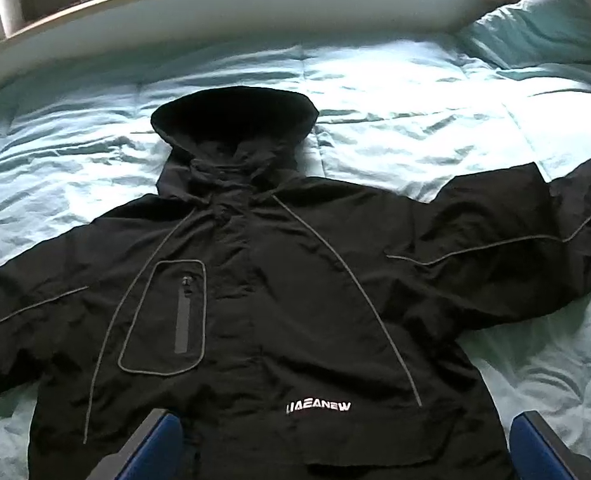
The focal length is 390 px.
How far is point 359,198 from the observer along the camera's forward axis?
0.553 meters

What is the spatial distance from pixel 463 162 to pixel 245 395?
0.499 meters

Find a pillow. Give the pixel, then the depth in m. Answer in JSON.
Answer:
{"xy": [534, 37], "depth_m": 0.666}

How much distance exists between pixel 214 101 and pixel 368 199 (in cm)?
30.4

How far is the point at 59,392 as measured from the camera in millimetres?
359

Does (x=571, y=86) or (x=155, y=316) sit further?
(x=571, y=86)

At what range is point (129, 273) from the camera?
478 mm

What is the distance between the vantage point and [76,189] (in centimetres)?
59.9

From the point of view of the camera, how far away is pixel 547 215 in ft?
1.433

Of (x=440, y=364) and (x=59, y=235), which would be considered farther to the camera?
(x=59, y=235)

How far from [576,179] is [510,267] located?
8.77 inches

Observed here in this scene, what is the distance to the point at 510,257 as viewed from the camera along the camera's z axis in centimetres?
42.2

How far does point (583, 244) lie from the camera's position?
435mm

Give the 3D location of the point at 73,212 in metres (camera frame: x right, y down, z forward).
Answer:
(-0.367, -0.058, 0.568)

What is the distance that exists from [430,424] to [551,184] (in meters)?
0.428

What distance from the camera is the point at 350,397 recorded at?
0.368m

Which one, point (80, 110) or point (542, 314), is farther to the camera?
point (80, 110)

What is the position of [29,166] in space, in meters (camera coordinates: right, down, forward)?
(-0.545, -0.169, 0.649)
